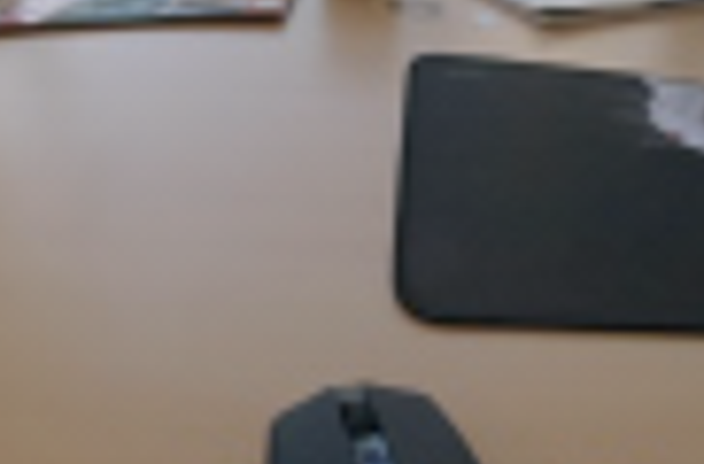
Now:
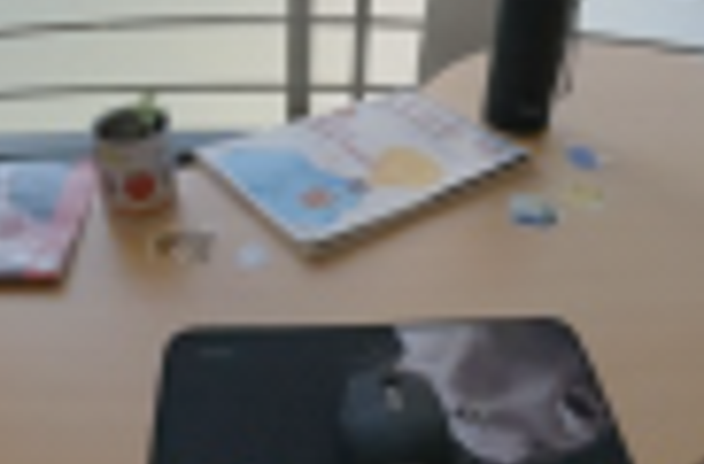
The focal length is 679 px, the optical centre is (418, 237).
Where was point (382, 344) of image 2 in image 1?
[632, 88]
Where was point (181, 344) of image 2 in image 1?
[426, 64]
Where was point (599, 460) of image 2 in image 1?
out of view
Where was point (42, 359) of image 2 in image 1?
[266, 68]
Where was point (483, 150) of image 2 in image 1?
out of view
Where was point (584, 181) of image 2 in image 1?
out of view
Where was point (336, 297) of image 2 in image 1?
[576, 53]
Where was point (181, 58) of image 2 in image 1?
out of view
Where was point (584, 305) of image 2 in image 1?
out of view
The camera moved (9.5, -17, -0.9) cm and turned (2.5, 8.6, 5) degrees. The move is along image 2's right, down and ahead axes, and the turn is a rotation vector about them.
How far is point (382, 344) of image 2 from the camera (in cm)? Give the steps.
Same point in image 1: (632, 88)
Lens distortion: too large to triangulate
Depth by eye ≈ 47.5 cm
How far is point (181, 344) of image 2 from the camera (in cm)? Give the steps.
Same point in image 1: (426, 64)
Lens distortion: too large to triangulate
Depth by eye ≈ 45.6 cm
